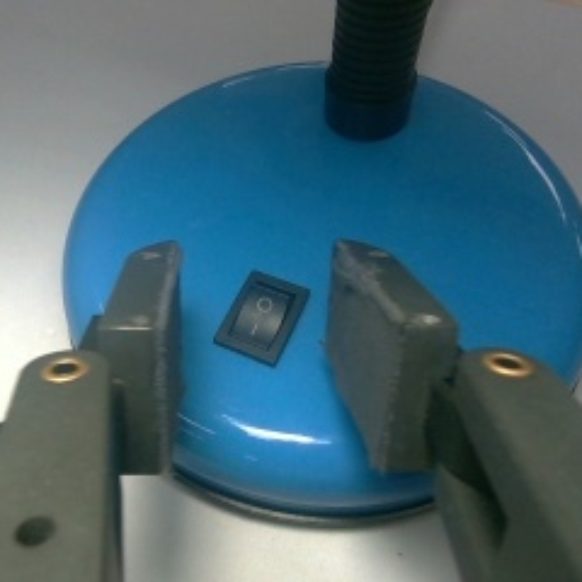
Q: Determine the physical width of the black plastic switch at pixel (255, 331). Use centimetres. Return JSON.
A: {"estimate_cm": 1.4}
